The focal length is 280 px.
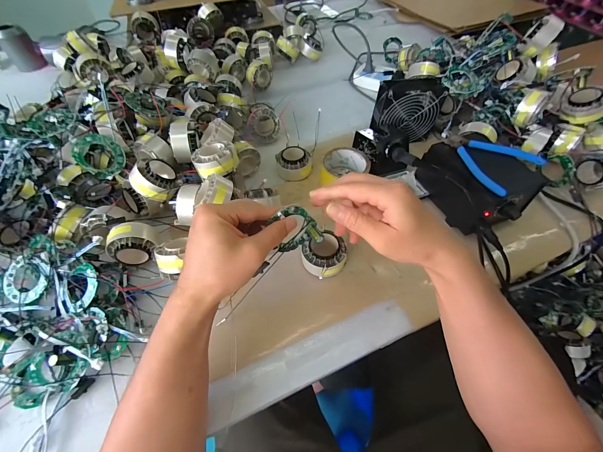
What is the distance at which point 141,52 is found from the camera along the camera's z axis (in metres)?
0.680

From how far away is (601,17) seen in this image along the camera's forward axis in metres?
0.947

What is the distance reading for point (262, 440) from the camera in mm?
391

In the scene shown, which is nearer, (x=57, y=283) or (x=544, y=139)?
(x=57, y=283)

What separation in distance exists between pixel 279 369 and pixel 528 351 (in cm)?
26.1

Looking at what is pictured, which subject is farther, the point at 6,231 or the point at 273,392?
the point at 6,231

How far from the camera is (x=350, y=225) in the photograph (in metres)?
0.284

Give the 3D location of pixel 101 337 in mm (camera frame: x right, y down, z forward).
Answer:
(-244, 136, 337)

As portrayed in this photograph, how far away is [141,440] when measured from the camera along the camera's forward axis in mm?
226

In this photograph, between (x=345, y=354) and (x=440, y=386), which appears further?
(x=440, y=386)

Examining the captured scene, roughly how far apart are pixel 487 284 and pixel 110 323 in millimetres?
438

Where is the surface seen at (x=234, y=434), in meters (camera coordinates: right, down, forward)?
(-0.100, 0.308, 0.409)

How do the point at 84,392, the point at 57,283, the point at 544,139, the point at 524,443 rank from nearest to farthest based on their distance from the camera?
the point at 524,443 → the point at 84,392 → the point at 57,283 → the point at 544,139

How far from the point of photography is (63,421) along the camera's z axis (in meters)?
0.307

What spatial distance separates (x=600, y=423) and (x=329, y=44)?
110.4 centimetres

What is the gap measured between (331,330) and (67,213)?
16.31 inches

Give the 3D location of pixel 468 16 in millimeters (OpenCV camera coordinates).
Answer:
(628, -789, 1041)

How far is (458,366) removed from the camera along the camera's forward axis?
0.314 meters

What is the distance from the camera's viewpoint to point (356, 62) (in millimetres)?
810

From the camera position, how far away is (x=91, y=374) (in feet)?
1.080

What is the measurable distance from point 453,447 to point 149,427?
0.431 metres

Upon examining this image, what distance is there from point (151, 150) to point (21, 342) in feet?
1.020

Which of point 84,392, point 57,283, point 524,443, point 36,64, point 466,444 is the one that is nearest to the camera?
point 524,443
